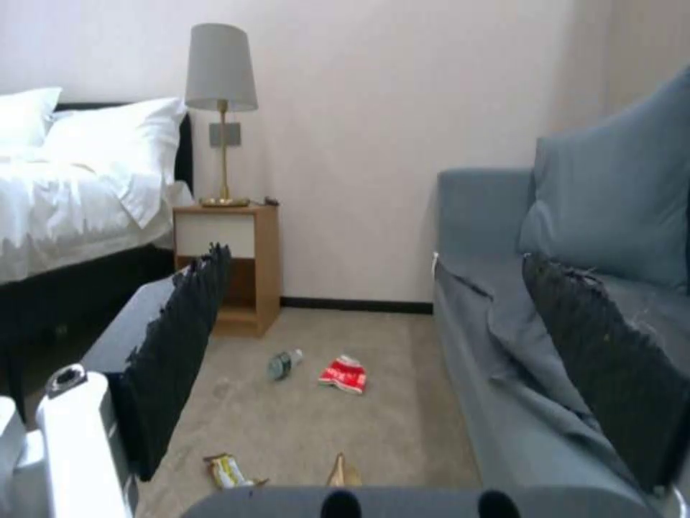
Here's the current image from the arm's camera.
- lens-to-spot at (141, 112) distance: 1.73 m
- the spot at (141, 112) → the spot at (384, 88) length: 1.22 m
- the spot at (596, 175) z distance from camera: 1.22 m
